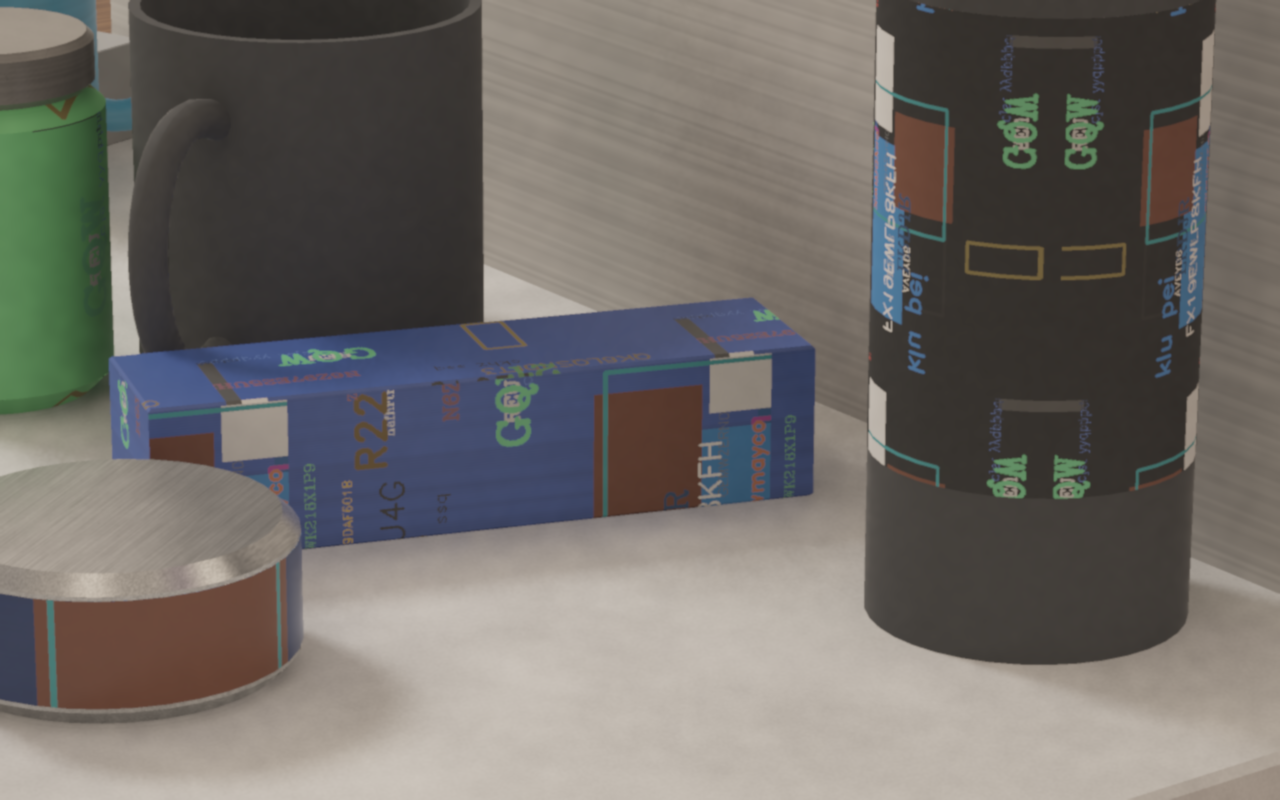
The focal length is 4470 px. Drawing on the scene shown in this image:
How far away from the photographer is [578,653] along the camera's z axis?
101.9cm

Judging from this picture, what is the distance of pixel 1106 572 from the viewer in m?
1.009

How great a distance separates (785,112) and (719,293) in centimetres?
6.4

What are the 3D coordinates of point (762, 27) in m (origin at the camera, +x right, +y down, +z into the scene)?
(0.033, -0.099, 1.185)

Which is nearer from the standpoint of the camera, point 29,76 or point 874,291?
point 874,291

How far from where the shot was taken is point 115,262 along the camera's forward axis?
131.9cm

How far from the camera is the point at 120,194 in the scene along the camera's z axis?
1.391 metres

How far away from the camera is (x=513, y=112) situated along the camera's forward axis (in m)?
1.291

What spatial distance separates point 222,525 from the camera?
99.6 centimetres

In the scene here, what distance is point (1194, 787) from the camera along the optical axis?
0.950m

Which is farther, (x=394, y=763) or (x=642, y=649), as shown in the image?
(x=642, y=649)

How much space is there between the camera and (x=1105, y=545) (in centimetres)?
100.7

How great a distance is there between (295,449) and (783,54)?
7.50 inches

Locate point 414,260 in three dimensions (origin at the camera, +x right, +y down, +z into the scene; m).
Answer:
(-0.058, -0.036, 1.141)

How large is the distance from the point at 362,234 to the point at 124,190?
281 mm

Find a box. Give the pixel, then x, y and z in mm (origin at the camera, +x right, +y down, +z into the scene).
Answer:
(489,418), at (-37, 5, 1088)
